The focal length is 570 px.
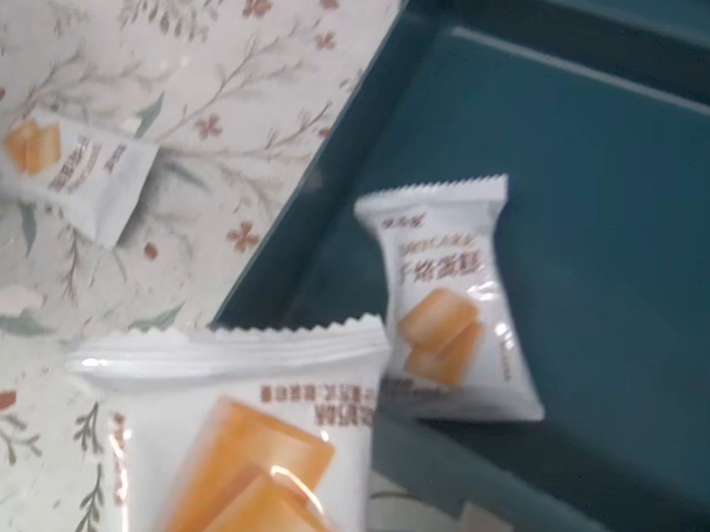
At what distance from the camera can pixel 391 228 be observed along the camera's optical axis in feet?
0.742

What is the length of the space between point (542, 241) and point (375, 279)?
0.069 metres

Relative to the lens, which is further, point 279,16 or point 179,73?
point 279,16

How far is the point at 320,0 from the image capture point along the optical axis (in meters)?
0.326

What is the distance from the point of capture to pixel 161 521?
75 millimetres

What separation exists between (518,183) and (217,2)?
0.189m

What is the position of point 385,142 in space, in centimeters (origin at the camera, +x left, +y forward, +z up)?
(-1.1, 27.0, 5.2)

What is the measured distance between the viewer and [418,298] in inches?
8.67

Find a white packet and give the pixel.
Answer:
[241, 500]

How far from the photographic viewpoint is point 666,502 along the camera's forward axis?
0.713 ft

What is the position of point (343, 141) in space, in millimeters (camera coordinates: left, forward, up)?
(6, 217, 42)

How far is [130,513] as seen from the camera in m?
0.075

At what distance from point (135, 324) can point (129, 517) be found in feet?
0.553

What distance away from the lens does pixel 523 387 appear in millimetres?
209

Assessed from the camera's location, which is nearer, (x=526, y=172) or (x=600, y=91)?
(x=526, y=172)

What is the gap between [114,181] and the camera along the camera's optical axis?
244mm

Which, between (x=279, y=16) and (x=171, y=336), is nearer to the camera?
(x=171, y=336)

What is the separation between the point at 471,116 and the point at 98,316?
187 mm
